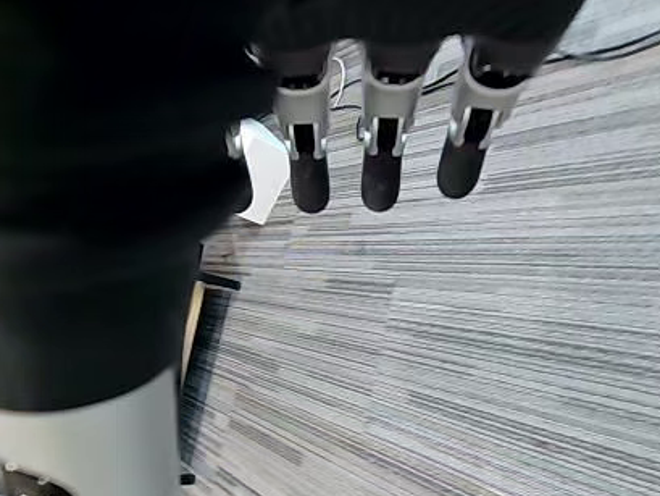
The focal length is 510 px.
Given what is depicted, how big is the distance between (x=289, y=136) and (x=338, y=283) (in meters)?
0.860

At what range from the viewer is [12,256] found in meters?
0.052

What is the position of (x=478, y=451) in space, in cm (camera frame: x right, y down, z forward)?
(20.8, 28.4, 70.5)

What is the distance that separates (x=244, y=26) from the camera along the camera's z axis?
0.054m

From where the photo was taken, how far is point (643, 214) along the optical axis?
25.57 inches

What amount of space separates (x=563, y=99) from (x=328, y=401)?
61.4 centimetres

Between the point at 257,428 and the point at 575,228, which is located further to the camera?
the point at 257,428

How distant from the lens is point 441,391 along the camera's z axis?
2.546 ft

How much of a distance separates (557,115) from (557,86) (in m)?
0.045

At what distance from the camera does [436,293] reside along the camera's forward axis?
83.6cm

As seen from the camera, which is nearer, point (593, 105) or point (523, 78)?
point (523, 78)

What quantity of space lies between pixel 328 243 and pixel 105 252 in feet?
3.313

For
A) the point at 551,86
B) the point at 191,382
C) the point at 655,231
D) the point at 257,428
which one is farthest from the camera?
the point at 191,382

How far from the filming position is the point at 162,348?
6.9 centimetres

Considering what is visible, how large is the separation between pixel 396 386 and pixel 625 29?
586 millimetres

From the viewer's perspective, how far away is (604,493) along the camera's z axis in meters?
0.583

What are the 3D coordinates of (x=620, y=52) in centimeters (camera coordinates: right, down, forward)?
(37.4, -25.0, 72.8)

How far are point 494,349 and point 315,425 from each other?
0.387 metres

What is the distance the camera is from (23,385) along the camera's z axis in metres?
0.059

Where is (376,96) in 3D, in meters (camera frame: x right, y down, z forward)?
(0.012, -0.039, 0.140)

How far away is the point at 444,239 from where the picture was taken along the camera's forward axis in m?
0.856

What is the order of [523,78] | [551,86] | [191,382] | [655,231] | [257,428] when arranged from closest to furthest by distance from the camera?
[523,78] < [655,231] < [551,86] < [257,428] < [191,382]

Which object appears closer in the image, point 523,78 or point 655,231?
point 523,78
